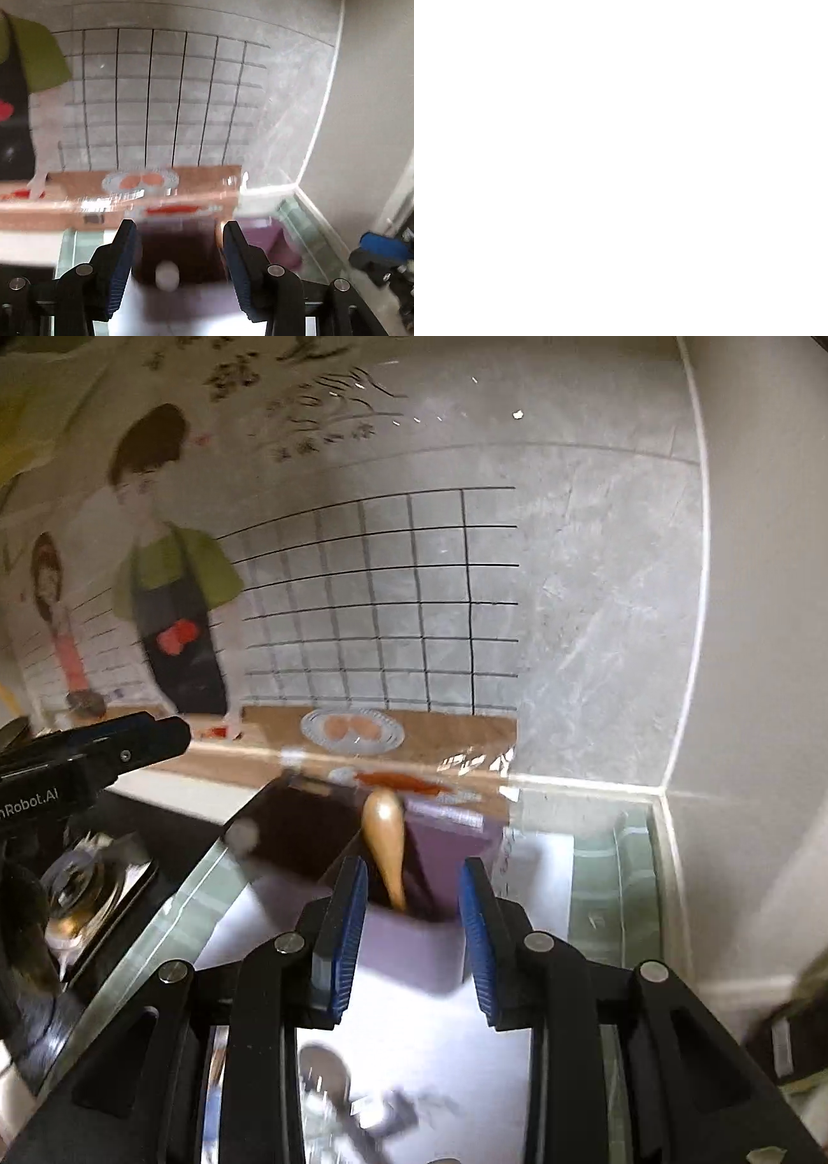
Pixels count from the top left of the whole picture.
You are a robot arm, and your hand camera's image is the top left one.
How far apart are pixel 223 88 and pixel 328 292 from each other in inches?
11.01

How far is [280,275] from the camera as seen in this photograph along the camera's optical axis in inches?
2.98

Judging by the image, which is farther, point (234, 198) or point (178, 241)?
point (234, 198)

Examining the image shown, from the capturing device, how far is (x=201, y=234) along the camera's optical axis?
0.27 metres

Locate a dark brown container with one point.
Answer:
[178,249]

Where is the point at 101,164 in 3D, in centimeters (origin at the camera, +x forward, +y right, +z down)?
(30.4, -14.8, -0.5)

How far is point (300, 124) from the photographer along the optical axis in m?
0.38

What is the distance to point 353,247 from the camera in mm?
320

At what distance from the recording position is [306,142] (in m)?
0.41

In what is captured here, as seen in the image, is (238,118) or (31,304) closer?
(31,304)

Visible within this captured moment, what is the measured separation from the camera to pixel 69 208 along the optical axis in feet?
1.03

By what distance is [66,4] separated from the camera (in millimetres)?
176

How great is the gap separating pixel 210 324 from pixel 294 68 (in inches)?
15.21

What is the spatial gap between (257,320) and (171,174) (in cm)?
29.6

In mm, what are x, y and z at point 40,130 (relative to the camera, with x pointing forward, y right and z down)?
(244, -217, -49)

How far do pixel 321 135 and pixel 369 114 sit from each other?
0.385 ft

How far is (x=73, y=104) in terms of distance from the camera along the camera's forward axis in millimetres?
245

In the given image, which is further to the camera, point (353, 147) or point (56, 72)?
point (353, 147)

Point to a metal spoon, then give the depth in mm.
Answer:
(167, 278), 190 mm
